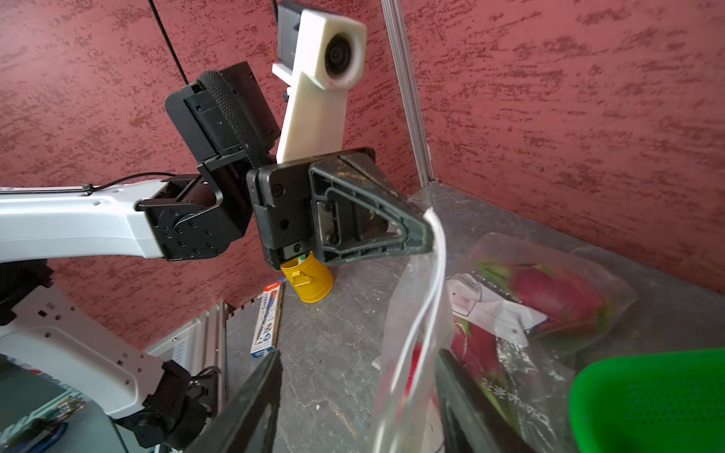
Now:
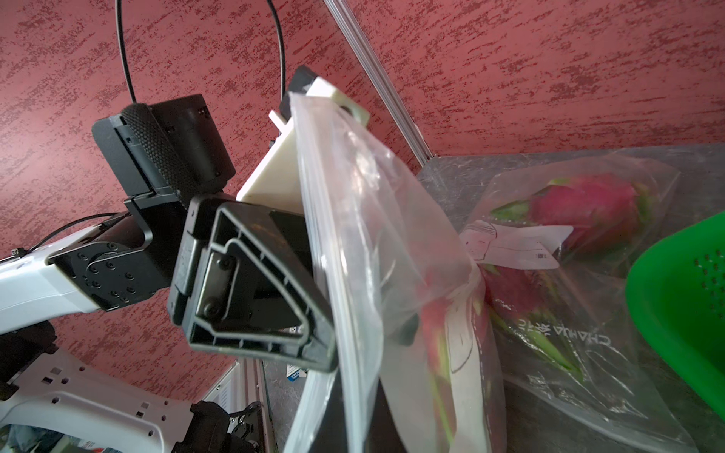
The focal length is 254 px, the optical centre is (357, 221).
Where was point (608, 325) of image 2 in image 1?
[550, 404]
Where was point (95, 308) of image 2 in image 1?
moved
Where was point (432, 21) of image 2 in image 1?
[477, 66]
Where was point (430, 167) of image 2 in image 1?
[429, 191]
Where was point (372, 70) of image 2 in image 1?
[405, 80]
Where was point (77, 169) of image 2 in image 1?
[75, 85]
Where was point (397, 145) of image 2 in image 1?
[405, 159]
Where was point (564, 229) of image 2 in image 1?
[539, 315]
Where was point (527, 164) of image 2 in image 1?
[517, 227]
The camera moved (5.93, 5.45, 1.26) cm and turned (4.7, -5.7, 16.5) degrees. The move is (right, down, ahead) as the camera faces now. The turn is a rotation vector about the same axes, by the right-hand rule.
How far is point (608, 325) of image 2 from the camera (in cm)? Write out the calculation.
Match in image 1: (550, 404)
Lens distortion: small, but non-square pixels can throw off triangulation
Estimated depth: about 23.7 cm
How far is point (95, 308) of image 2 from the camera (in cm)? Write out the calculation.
Match in image 1: it moved, so can't triangulate
Estimated depth: about 20.5 cm
